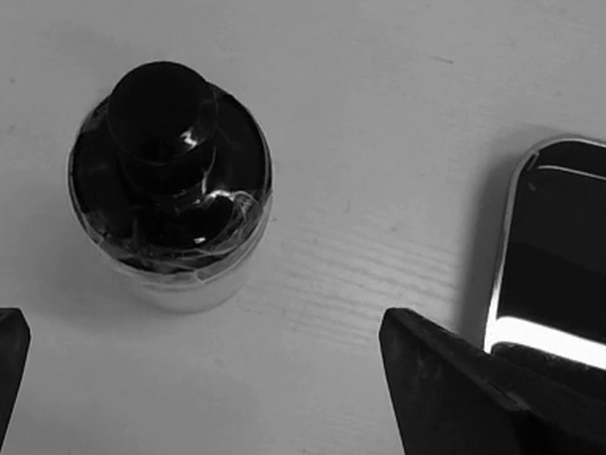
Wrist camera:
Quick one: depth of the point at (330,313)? 0.276 metres
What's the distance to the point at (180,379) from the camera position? 0.260 metres
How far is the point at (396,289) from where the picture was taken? 0.283 metres
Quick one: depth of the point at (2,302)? 0.255 metres
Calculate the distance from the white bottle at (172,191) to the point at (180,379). 0.130 metres
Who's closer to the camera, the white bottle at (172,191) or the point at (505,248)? The white bottle at (172,191)
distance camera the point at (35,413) 0.248 metres
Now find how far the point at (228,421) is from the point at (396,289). 0.095 metres
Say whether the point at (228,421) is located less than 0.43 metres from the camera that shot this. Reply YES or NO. YES
